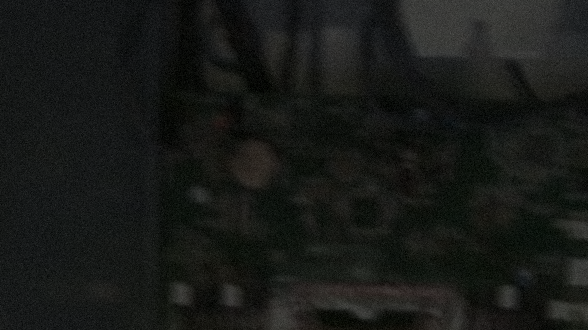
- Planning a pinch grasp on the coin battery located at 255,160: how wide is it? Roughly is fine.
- 2cm
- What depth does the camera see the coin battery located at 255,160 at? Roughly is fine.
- 27cm
